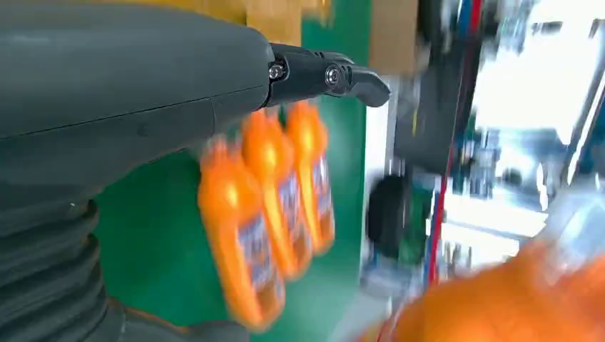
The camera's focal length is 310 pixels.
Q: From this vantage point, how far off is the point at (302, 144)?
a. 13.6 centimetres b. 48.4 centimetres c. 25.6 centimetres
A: b
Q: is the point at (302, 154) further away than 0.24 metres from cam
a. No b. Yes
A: b
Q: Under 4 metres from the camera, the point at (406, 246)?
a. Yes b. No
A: a
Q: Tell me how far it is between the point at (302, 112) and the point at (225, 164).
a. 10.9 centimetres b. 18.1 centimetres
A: b
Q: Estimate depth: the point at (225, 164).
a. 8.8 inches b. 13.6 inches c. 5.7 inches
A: b
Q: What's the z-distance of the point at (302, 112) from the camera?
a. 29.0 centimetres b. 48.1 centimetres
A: b
